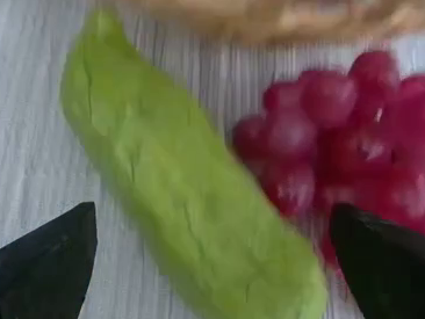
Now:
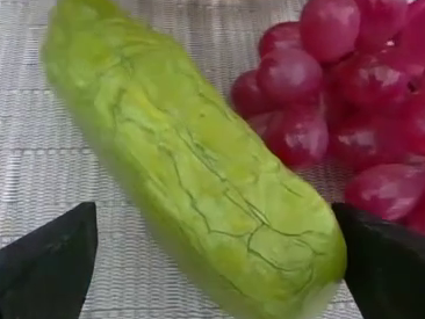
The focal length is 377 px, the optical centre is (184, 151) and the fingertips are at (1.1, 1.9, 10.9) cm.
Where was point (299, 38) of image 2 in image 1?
[299, 100]
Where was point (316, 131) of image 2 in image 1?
[305, 186]
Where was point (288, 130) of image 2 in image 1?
[281, 183]
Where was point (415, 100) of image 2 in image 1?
[393, 173]
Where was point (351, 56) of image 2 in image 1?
[343, 126]
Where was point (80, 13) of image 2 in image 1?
[100, 54]
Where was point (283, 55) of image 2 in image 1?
[284, 116]
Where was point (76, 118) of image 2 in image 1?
[85, 144]
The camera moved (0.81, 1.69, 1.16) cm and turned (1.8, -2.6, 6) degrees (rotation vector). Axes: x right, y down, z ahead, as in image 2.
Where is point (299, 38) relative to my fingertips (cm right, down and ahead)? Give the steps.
Same point in image 1: (299, 100)
Lens distortion: small
With the camera's turn undone = (299, 100) rotated by (-1.8, 2.6, -6) degrees = (312, 99)
Disparity in y = 99 - 38 = 61 px
Pixels from centre = 99 - 151 = -52 px
Depth = (focal length * move down - pixels from centre * move ahead) / disparity = (377 * 1.69 - (-52) * 1.16) / 61 = (637.13 - (-60.32)) / 61 = 697.45 / 61 = 11.4 cm
Right of the camera = (x - centre x) * depth / focal length = (299 - 184) * 11.4 / 377 = 3.5 cm
Down from the camera = (y - centre y) * depth / focal length = (38 - 151) * 11.4 / 377 = -3.4 cm
From the fingertips = (right, down, depth) - fingertips = (3.5, -3.4, 11.4) - (1.1, 1.9, 10.9) = (2.4, -5.3, 0.5) cm
Would the fingertips close on that exact spot? no
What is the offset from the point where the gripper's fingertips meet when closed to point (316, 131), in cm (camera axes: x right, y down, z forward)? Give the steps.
Same point in image 1: (305, 186)
Lens distortion: small
With the camera's turn undone = (305, 186) rotated by (-1.8, 2.6, -6) degrees = (328, 185)
Disparity in y = 185 - 131 = 54 px
Pixels from centre = 185 - 151 = 34 px
Depth = (focal length * move down - pixels from centre * move ahead) / disparity = (377 * 1.69 - 34 * 1.16) / 54 = (637.13 - 39.44) / 54 = 597.69 / 54 = 11.1 cm
Right of the camera = (x - centre x) * depth / focal length = (316 - 184) * 11.1 / 377 = 3.9 cm
Down from the camera = (y - centre y) * depth / focal length = (131 - 151) * 11.1 / 377 = -0.6 cm
From the fingertips = (right, down, depth) - fingertips = (3.9, -0.6, 11.1) - (1.1, 1.9, 10.9) = (2.8, -2.5, 0.2) cm
Would the fingertips close on that exact spot? no
